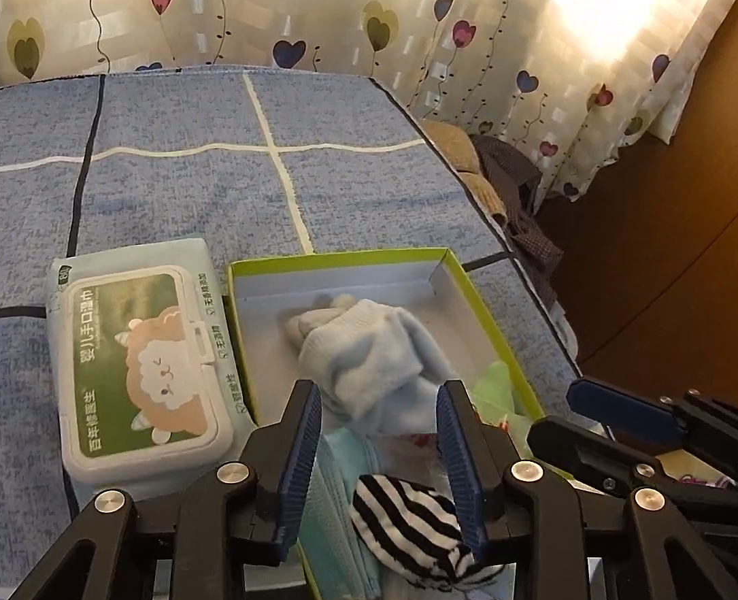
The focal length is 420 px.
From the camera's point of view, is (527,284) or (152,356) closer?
(152,356)

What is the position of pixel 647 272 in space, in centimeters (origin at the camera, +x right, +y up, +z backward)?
(63.1, 5.8, -79.5)

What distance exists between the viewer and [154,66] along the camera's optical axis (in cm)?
40.3

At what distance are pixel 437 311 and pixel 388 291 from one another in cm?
3.8

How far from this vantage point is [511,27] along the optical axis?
0.606m

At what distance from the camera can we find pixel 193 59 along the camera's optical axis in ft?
1.494

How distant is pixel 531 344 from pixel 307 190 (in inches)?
8.27

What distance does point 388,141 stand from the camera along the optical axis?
1.327 ft

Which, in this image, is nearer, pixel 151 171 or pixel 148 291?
pixel 148 291

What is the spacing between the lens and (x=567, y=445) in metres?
0.137

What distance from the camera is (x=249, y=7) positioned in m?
0.426

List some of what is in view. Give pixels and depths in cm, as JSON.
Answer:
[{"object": "light blue sock", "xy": [371, 354], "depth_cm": 19.2}, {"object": "green-rimmed cardboard box", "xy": [337, 259], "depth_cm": 25.4}, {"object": "striped sock", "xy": [405, 531], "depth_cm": 15.2}]

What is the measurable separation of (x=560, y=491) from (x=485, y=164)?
78.6 cm

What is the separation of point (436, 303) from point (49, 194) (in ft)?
1.007

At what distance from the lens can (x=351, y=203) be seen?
13.08 inches

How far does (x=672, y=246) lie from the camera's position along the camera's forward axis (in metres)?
0.734

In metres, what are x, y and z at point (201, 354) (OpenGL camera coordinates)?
(-0.064, -0.021, -0.151)

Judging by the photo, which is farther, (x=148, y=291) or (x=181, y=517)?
(x=148, y=291)
